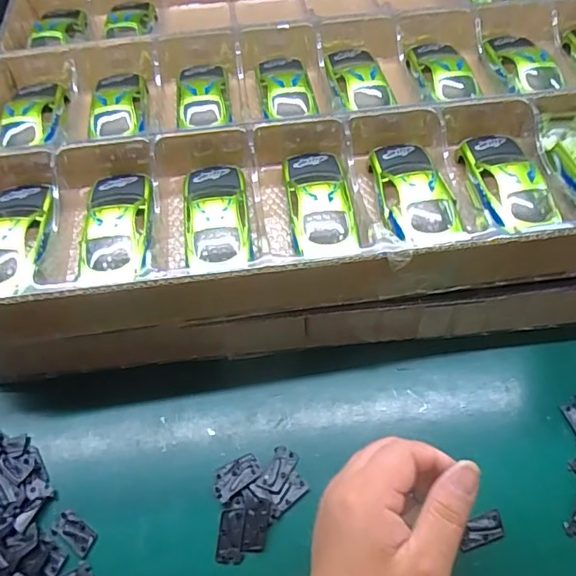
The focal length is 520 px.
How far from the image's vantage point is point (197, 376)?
427 mm

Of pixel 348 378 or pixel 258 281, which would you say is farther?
pixel 348 378

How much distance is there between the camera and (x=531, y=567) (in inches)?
13.78

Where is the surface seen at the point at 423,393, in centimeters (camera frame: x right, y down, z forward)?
(10.7, 8.3, 41.4)

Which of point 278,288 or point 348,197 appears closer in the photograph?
point 278,288

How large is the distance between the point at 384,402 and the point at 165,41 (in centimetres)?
40.0

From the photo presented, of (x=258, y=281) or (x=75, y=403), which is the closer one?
(x=258, y=281)

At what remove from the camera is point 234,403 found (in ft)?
1.374

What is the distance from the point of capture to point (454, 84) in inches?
19.19

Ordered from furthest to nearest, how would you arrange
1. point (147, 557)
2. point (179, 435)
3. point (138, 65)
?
1. point (138, 65)
2. point (179, 435)
3. point (147, 557)

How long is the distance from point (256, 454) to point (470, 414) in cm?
16.8

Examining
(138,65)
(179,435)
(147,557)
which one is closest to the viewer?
(147,557)

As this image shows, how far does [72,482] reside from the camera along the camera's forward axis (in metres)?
0.387

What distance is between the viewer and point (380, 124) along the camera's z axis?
1.535 ft

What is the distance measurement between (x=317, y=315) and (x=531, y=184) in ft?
0.647

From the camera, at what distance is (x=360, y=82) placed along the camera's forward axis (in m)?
0.483

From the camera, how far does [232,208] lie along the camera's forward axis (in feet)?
1.322

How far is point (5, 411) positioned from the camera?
0.422 meters

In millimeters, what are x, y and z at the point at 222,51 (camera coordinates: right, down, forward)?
(-67, -240, 530)

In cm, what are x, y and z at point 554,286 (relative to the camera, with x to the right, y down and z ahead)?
(21.0, -0.1, 41.2)

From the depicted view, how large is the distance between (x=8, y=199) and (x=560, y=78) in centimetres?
50.4

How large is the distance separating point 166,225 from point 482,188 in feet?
0.856

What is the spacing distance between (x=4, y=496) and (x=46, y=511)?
3.1cm
